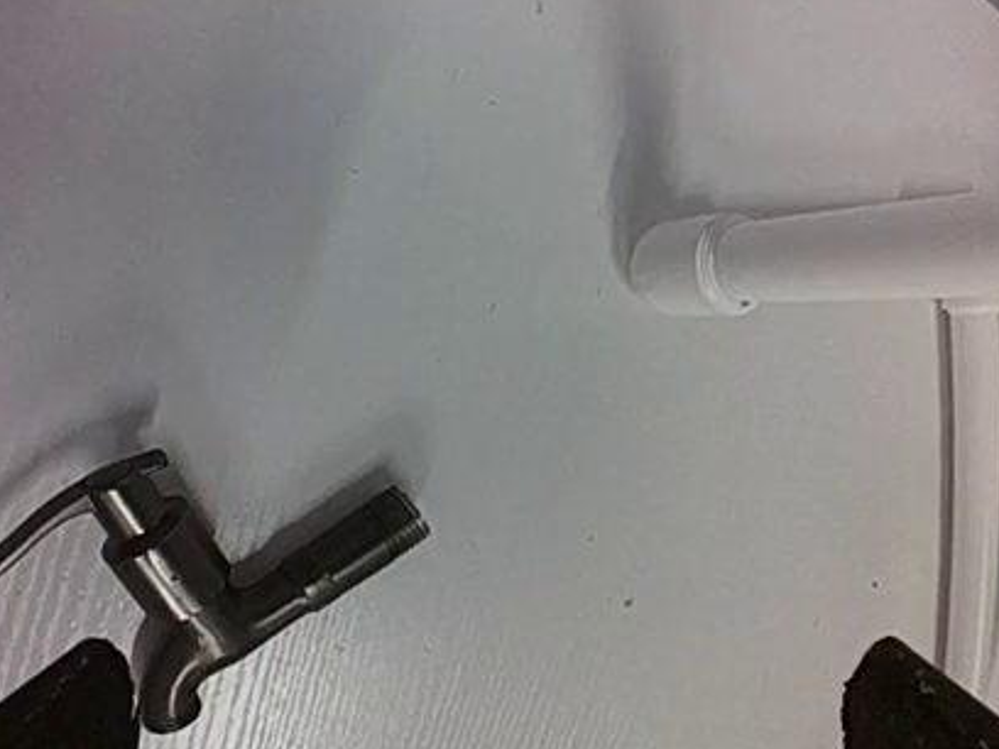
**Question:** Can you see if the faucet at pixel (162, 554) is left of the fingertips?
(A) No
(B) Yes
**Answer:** B

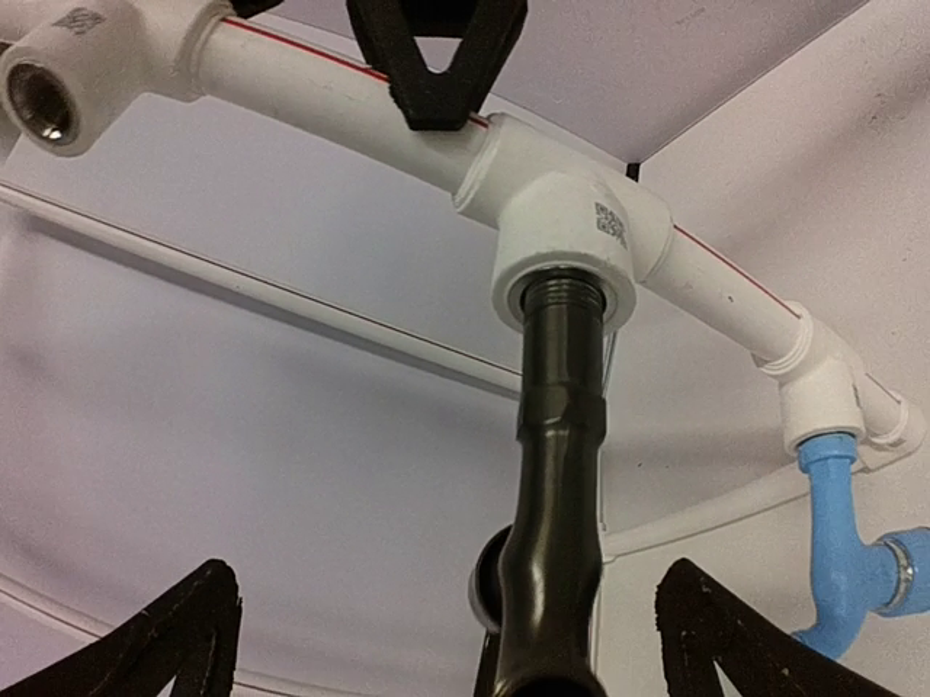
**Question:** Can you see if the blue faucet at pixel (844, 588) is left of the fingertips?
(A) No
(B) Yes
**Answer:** A

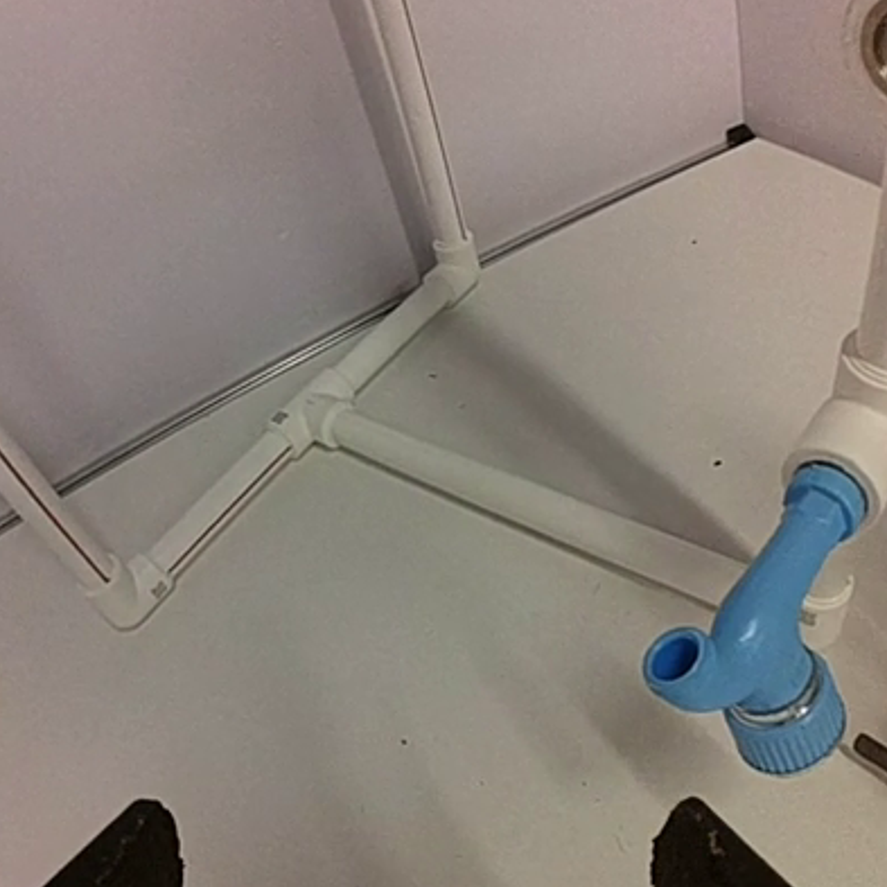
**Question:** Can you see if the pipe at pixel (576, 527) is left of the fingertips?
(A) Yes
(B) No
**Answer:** B

